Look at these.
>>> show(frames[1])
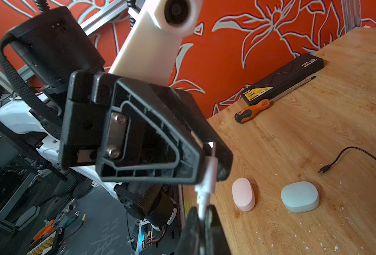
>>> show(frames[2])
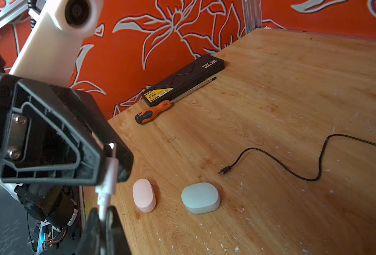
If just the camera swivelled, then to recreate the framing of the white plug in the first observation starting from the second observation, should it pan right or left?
left
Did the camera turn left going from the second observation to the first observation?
yes
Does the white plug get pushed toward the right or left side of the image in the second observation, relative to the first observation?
left
